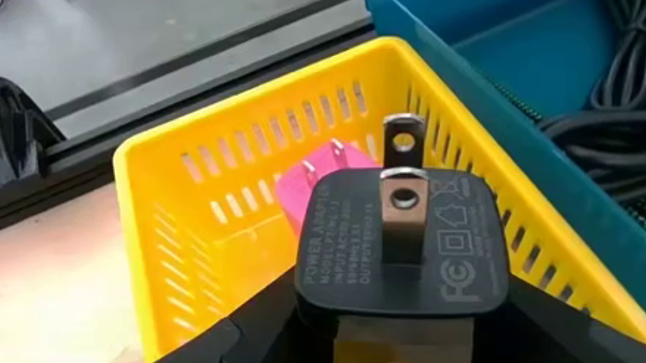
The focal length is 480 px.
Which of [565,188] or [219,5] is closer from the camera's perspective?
[565,188]

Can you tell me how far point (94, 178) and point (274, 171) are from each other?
10.1cm

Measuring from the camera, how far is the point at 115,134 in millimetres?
245

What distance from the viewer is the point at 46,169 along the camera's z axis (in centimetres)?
23.4

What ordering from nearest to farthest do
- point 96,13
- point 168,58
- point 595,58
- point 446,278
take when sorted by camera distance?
point 446,278
point 595,58
point 168,58
point 96,13

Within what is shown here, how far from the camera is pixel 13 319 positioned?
0.208 m

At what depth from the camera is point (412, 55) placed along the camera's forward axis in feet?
0.577

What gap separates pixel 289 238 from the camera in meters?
0.200

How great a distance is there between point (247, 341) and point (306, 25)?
6.097ft

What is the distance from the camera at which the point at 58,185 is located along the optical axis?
236 millimetres

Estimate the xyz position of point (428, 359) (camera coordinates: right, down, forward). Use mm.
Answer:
(17, 29, 76)

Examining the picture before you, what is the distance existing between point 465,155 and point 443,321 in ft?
0.311

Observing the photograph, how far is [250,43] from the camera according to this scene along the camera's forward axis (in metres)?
1.809

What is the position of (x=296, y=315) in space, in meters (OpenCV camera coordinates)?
(-0.004, 0.022, 0.078)

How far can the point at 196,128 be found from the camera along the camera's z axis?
0.182 metres

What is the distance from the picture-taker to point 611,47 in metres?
0.237

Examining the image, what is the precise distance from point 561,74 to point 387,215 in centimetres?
20.5

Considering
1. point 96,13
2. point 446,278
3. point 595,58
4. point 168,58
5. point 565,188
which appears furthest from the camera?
point 96,13

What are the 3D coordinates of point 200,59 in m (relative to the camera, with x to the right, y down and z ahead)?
(-0.444, -0.447, 1.807)

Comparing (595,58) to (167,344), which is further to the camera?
(595,58)

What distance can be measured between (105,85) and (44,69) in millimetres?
332

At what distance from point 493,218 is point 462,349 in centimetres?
2.4

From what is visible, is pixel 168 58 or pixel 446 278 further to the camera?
pixel 168 58
